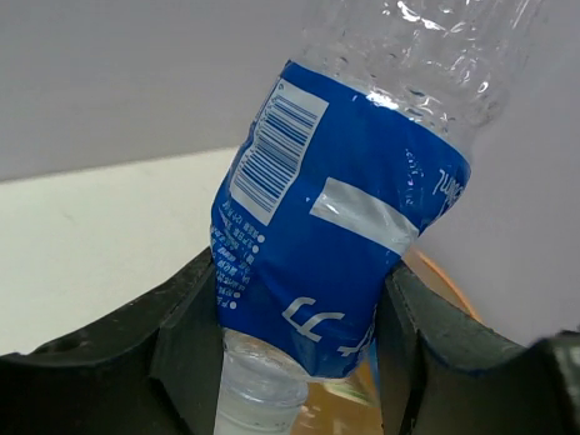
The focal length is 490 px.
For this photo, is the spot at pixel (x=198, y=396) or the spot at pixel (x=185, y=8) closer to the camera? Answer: The spot at pixel (x=198, y=396)
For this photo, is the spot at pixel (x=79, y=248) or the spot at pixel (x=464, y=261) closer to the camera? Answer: The spot at pixel (x=79, y=248)
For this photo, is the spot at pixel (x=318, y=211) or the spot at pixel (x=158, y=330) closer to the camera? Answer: The spot at pixel (x=158, y=330)
